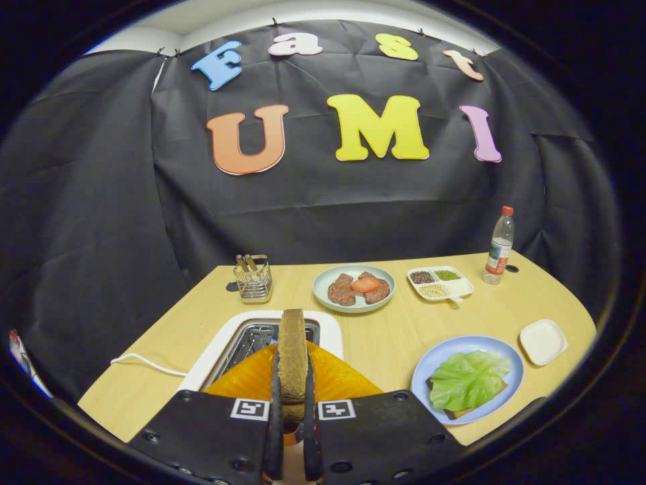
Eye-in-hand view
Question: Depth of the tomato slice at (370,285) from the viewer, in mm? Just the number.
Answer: 505

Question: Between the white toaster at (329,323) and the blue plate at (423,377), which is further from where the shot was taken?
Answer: blue plate

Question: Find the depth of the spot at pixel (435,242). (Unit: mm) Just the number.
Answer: 800

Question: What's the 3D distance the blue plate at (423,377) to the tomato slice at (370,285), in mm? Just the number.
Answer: 297

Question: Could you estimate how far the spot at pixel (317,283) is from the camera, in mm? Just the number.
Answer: 541

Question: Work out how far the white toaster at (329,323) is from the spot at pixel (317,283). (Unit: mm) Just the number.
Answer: 351

